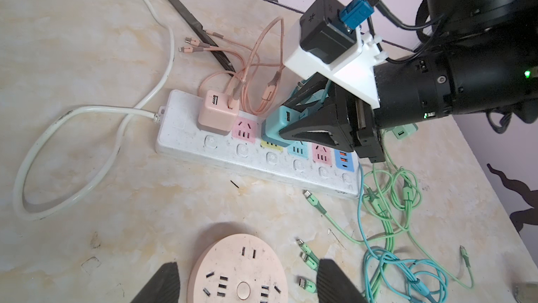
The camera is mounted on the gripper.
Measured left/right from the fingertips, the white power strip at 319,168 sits eleven centimetres to the right.
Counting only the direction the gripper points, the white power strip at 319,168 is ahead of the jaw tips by twenty-three centimetres.
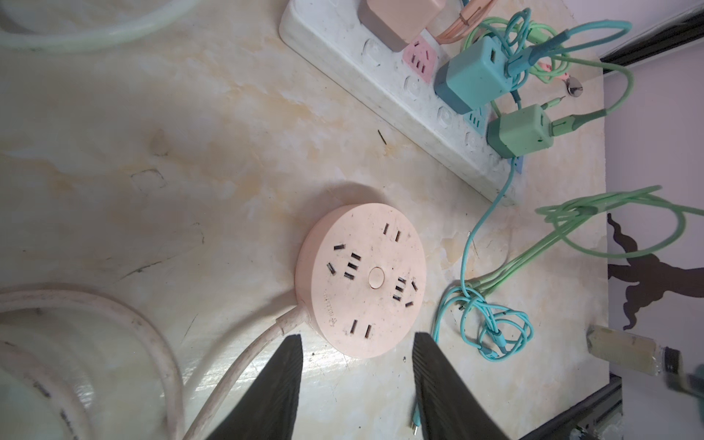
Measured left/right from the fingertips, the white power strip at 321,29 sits two centimetres to the left.
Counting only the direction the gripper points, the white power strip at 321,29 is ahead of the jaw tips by thirteen centimetres.
